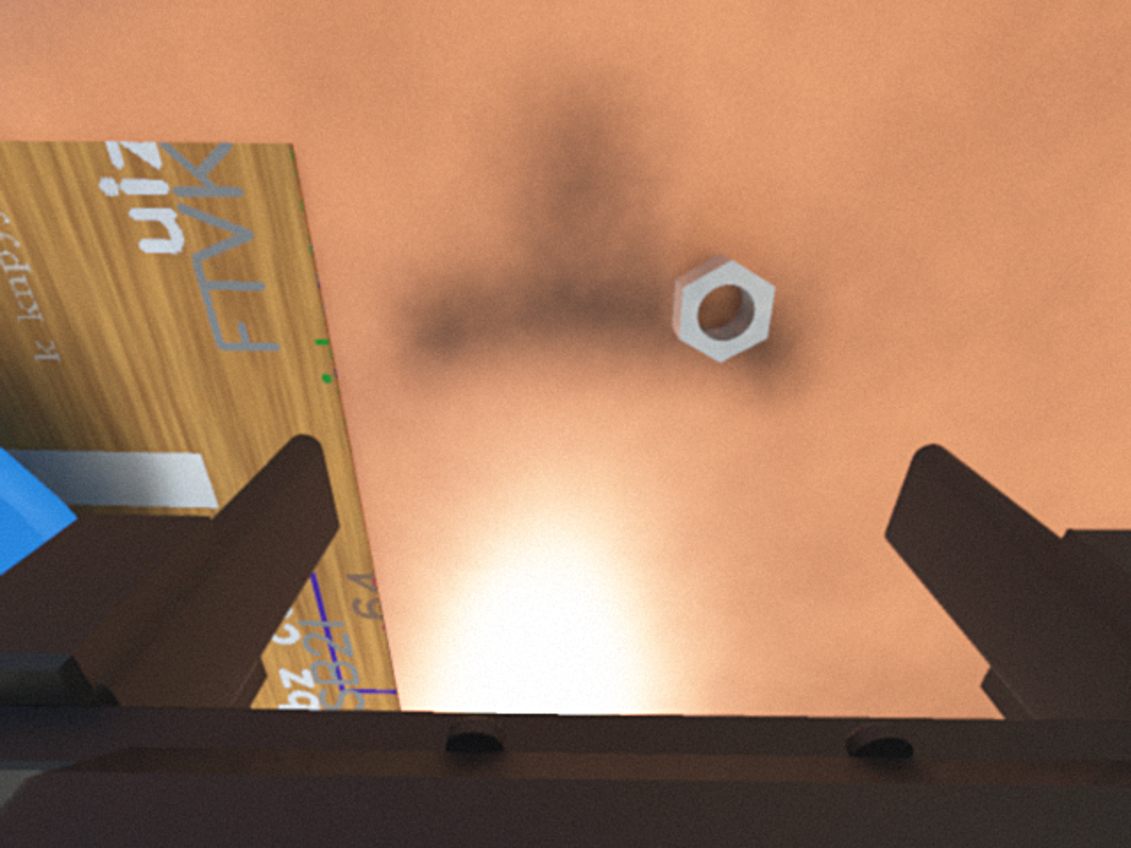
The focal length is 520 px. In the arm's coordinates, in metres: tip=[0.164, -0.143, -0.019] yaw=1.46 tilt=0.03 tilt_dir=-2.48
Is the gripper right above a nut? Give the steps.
Nut: at (741, 325)
Spot straight below the gripper: (606, 410)
Gap right in the picture ≈ 0.028 m
Gap up in the picture ≈ 0.024 m
Picture right, in the arm's axes = (cos(yaw), sin(yaw)) = (cos(1.46), sin(1.46)) = (0.111, 0.994)
Picture up, in the arm's axes = (-sin(yaw), cos(yaw)) = (-0.994, 0.111)
Move = gap right × picture right + gap up × picture up = 0.028 × (0.111, 0.994) + 0.024 × (-0.994, 0.111) = (-0.021, 0.030) m
New position = tip + move = (0.164, -0.143) + (-0.021, 0.030) = (0.143, -0.113) m
Length of the move = √((-0.021)² + 0.030²) = 0.037 m
Lined up (within 0.02 m)? 0.037 ≥ 0.02, so no
